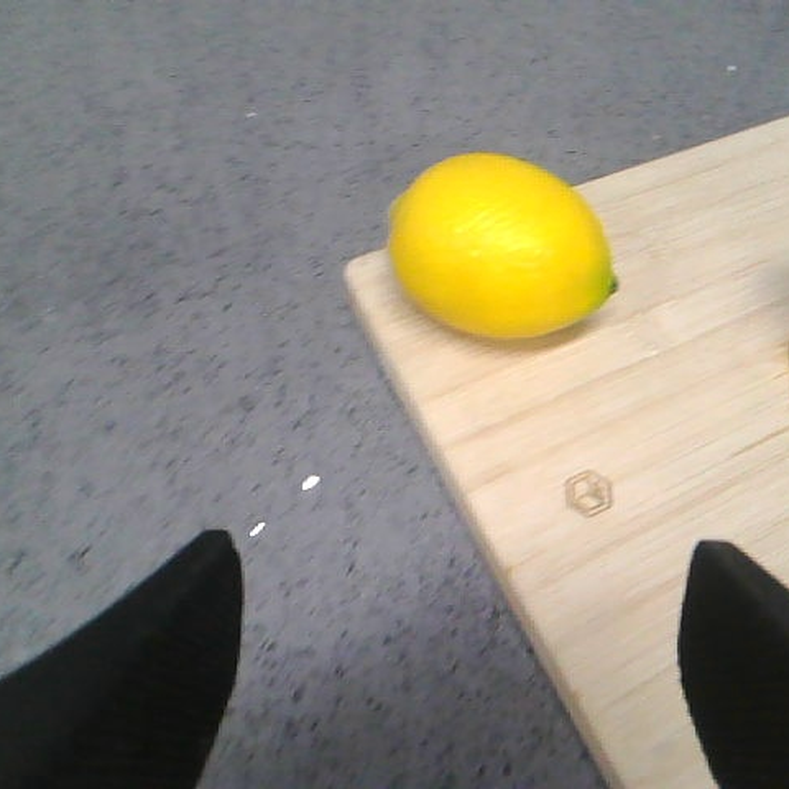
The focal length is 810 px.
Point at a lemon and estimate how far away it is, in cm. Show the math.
Position in the image: (498, 250)
Edges: (398, 278), (593, 213)
Size in pixels = √((593 − 398)² + (278 − 213)²) = 206 px
True size ≈ 7.5 cm
Depth = focal length × true size ÷ size in pixels = 810 × 7.5 ÷ 206 = 29.5 cm
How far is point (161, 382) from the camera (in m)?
0.32
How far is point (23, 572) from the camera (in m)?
0.28
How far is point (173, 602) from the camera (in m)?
0.09
